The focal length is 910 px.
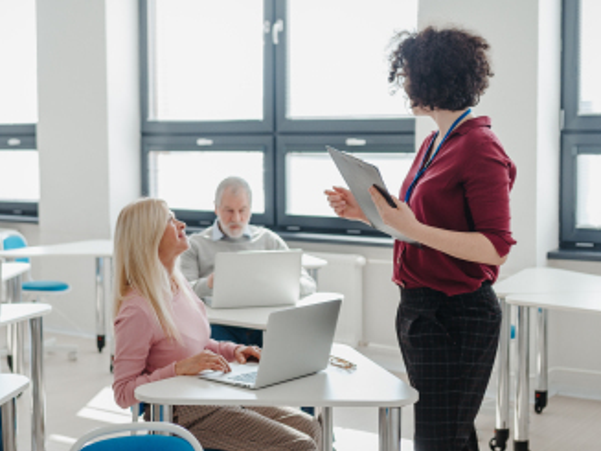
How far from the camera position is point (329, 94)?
5.58 m

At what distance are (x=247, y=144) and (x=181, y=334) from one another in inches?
130

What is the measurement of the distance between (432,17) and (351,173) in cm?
285

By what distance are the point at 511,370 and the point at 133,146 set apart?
3063 mm

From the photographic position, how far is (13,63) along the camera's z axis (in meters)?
6.66

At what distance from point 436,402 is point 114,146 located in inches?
164

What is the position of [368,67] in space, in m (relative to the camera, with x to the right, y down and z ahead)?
(0.40, -0.93, 5.39)

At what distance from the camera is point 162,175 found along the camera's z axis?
6308 mm

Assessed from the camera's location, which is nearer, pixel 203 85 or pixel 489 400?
pixel 489 400

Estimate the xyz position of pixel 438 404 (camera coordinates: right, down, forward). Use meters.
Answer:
(0.33, 0.43, 2.26)

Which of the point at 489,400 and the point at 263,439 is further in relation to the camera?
the point at 489,400

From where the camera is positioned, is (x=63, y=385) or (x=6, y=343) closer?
(x=63, y=385)

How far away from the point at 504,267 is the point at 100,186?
8.95 feet

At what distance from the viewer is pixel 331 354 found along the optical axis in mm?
2755

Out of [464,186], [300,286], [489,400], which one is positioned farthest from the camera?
[489,400]

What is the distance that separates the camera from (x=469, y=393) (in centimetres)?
227

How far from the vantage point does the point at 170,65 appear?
20.2 ft

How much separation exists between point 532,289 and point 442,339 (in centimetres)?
176

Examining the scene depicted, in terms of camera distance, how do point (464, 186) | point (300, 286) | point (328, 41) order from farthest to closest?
point (328, 41)
point (300, 286)
point (464, 186)

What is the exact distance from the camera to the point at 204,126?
6.02 m

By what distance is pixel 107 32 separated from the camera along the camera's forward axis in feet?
19.2

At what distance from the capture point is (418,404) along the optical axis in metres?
2.27

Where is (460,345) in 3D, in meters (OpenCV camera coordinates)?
(0.39, 0.29, 2.26)
